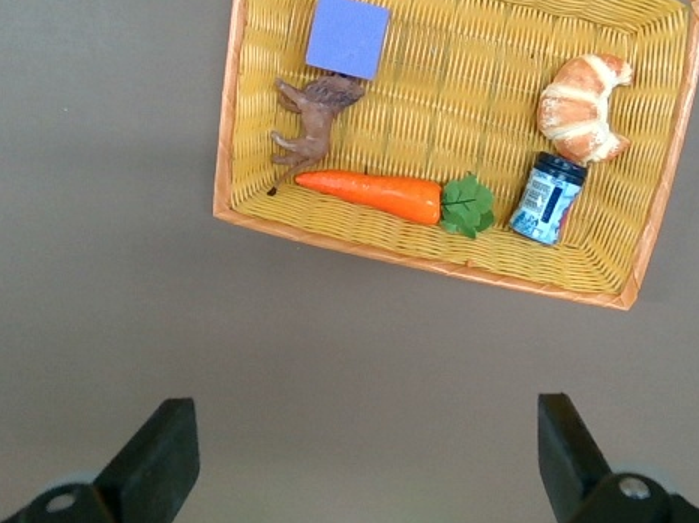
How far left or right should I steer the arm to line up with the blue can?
14.7 centimeters right
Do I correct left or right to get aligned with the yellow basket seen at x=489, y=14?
right
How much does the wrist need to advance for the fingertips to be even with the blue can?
approximately 36.0 centimeters
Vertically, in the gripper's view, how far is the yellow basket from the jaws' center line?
18.1 centimeters up
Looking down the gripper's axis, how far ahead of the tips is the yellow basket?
approximately 39.5 centimeters
